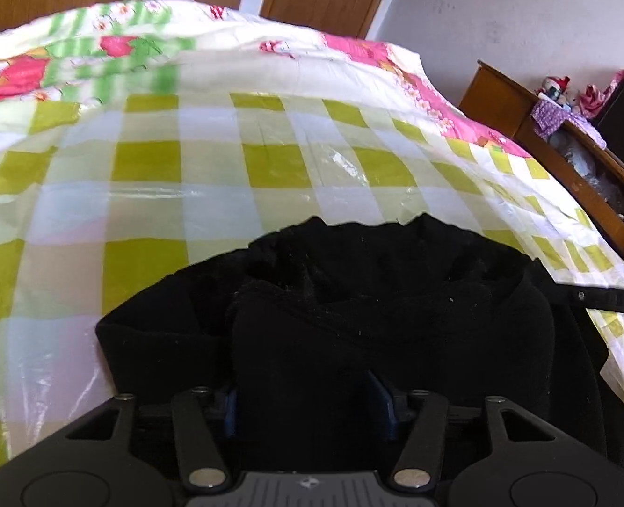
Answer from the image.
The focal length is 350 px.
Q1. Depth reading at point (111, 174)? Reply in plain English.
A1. Point (111, 174) sits 22.2 cm from the camera.

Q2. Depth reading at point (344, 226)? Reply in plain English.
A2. Point (344, 226) sits 26.2 cm from the camera.

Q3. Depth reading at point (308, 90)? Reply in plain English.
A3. Point (308, 90) sits 39.6 cm from the camera.

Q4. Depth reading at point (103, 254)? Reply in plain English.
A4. Point (103, 254) sits 18.0 cm from the camera.

